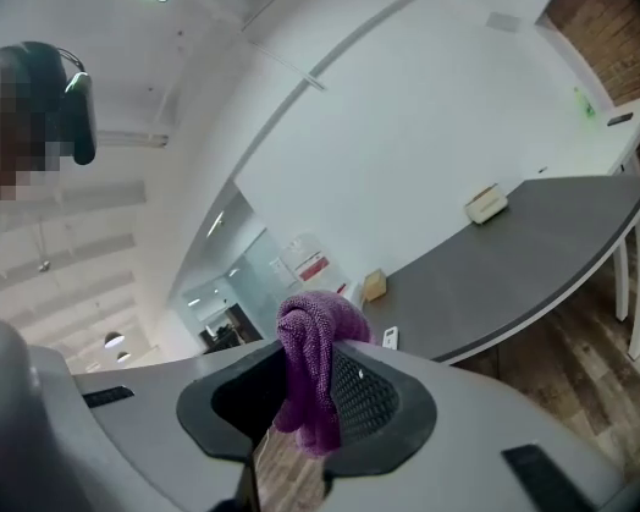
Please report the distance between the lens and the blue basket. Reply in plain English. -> The camera can't see the blue basket from here.
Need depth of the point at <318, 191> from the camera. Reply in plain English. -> The point at <318, 191> sits 119.5 centimetres from the camera.
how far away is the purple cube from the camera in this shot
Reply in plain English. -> I can't see the purple cube here.
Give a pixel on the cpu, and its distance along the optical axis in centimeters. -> I can't find the cpu in this picture.
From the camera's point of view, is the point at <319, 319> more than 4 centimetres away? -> yes
